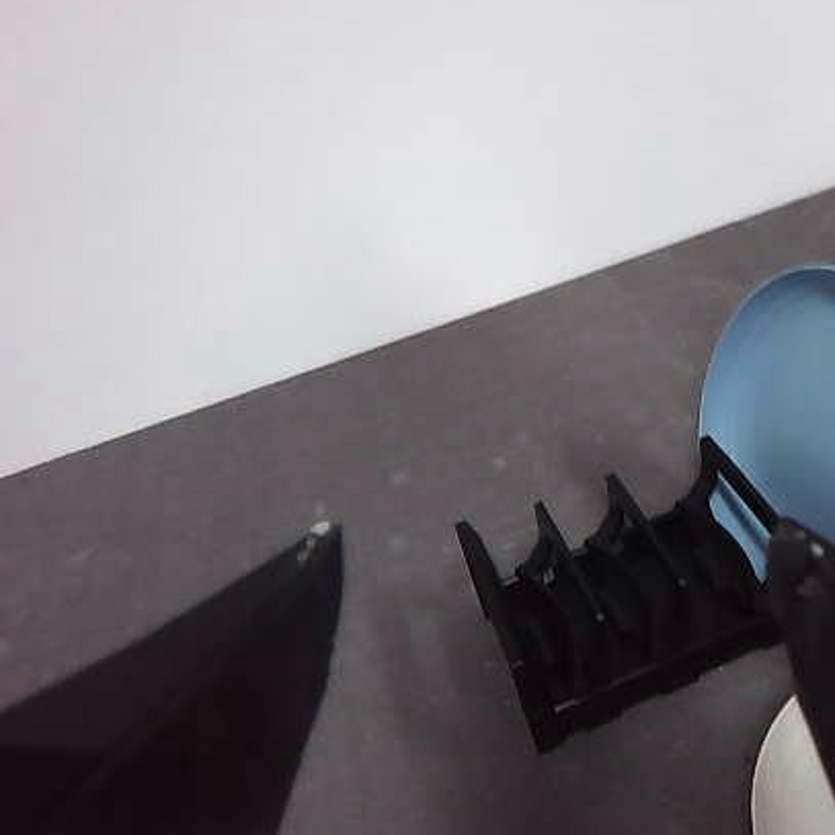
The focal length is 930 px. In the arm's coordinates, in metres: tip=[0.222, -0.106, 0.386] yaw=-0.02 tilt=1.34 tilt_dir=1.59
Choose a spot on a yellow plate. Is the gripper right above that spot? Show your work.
Yellow plate: pixel (786, 797)
Going straight down, the gripper lands: below the picture
Offset right in the picture ≈ 0.056 m
Offset up in the picture ≈ 0.179 m
Picture right, in the arm's axes = (cos(yaw), sin(yaw)) = (cos(-0.02), sin(-0.02)) = (1.000, -0.020)
Picture up, in the arm's axes = (-sin(yaw), cos(yaw)) = (0.020, 1.000)
Move = offset right * picture right + offset up * picture up = 0.056 * (1.000, -0.020) + 0.179 * (0.020, 1.000) = (0.060, 0.178) m
New position = tip + move = (0.222, -0.106) + (0.060, 0.178) = (0.282, 0.072) m
Length of the move = sqrt(0.060^2 + 0.178^2) = 0.188 m
Lined up (within 0.02 m)? 0.188 >= 0.02, so no
